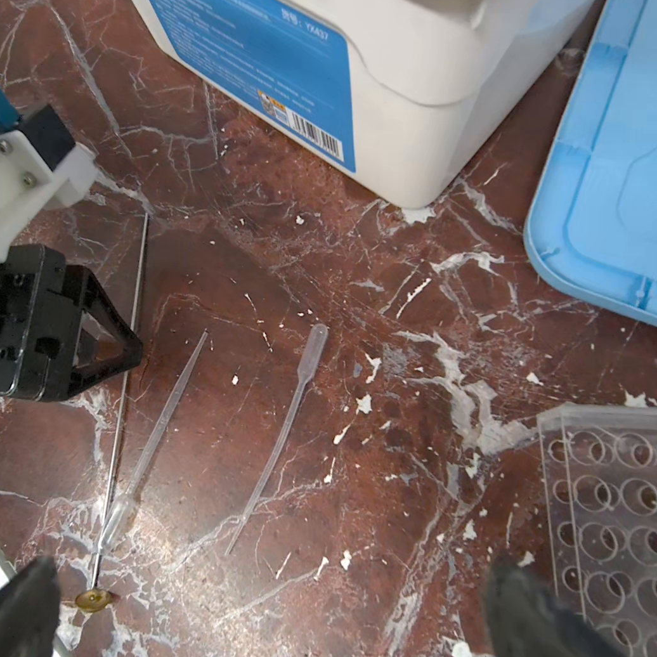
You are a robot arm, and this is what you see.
1. Would the horizontal pixel coordinate of the centre be smaller than that of the thin grey metal rod seen at (118, 434)?
no
2. Facing the same way as the lens, would the thin grey metal rod seen at (118, 434) be off to your right or left?
left
